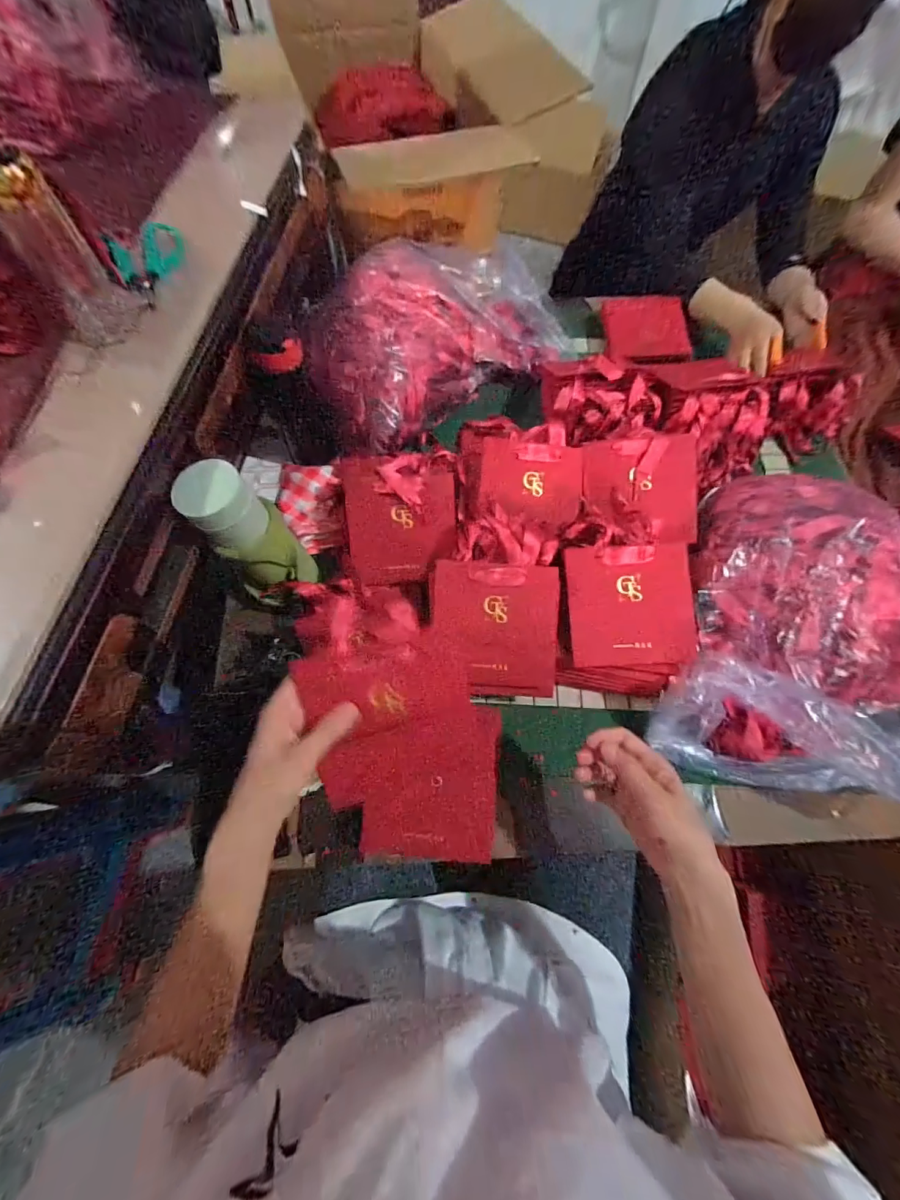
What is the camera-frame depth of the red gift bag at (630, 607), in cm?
50.3
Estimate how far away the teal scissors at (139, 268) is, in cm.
47.1
